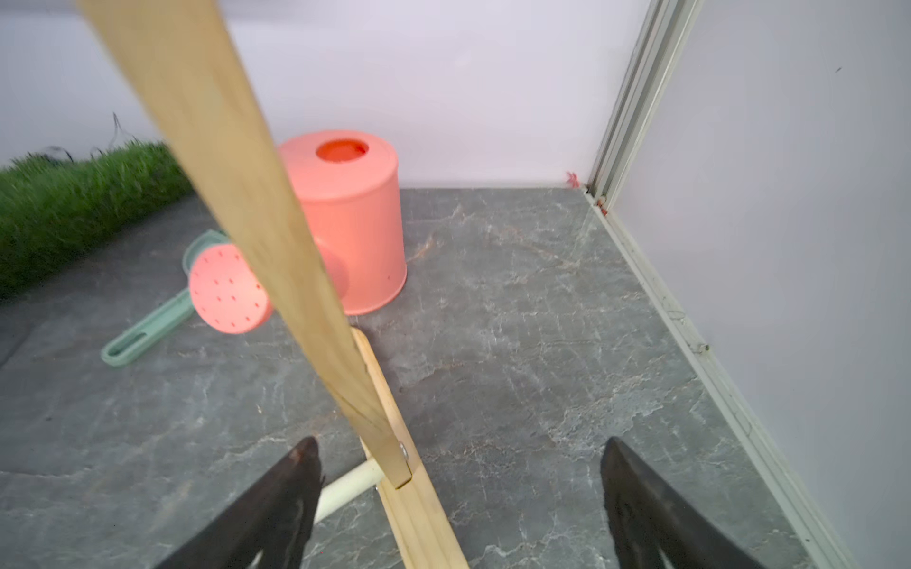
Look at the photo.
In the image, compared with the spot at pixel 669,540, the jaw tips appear higher.
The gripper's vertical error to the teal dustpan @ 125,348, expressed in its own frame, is 2.9 in down.
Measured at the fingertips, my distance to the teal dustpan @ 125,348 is 12.3 in.
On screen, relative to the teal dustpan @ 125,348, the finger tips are lower.
